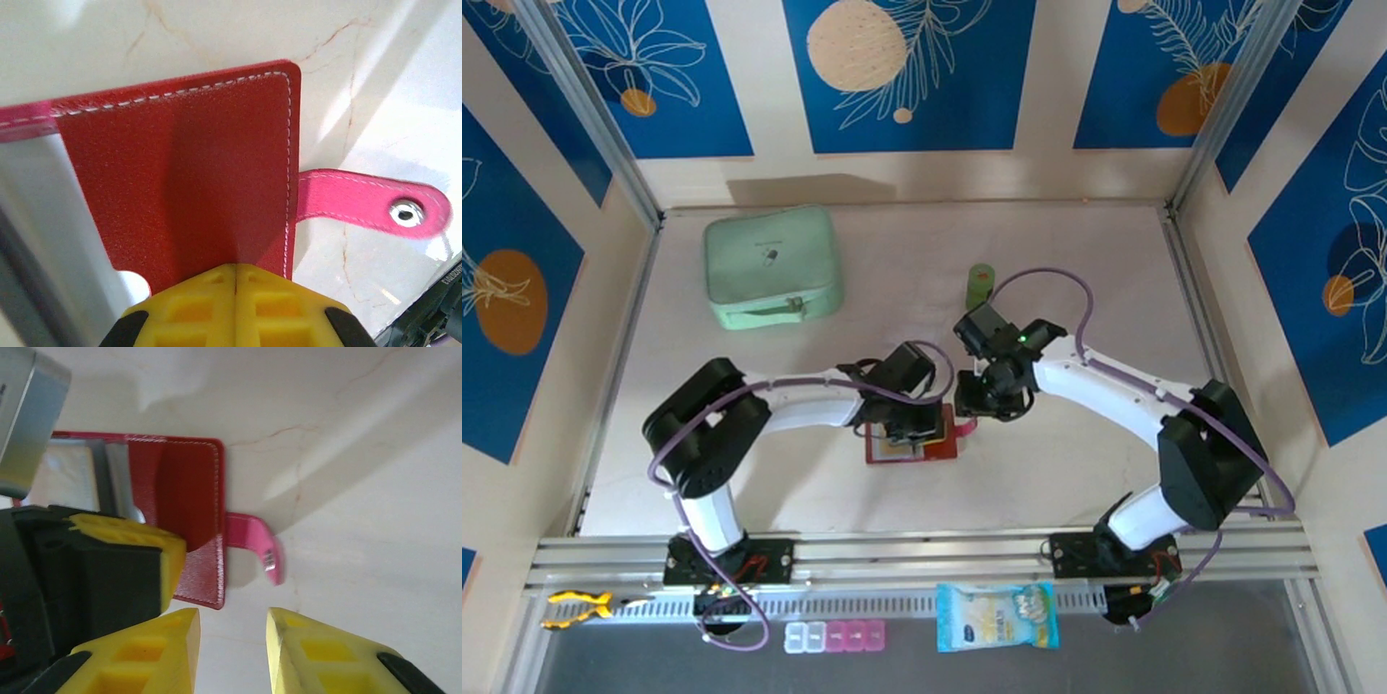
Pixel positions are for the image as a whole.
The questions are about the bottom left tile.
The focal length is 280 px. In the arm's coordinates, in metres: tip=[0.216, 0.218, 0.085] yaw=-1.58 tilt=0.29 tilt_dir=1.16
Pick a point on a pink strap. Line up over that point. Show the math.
Pink strap: pixel (254, 543)
Going straight down, the gripper lands at: (267, 539)
Offset right in the image: about -0.007 m
Offset up in the image: about -0.004 m
Image right, in the arm's axes = (cos(yaw), sin(yaw)) = (cos(-1.58), sin(-1.58)) = (-0.009, -1.000)
Image up, in the arm's axes = (-sin(yaw), cos(yaw)) = (1.000, -0.009)
Move = offset right * image right + offset up * image up = -0.007 * (-0.009, -1.000) + (-0.004) * (1.000, -0.009) = (-0.004, 0.007) m
Goal = tip + move = (0.216, 0.218) + (-0.004, 0.007) = (0.212, 0.225) m
Length of the move = sqrt((-0.004)^2 + 0.007^2) = 0.008 m
Already lined up (within 0.02 m)? 0.008 < 0.02, so yes
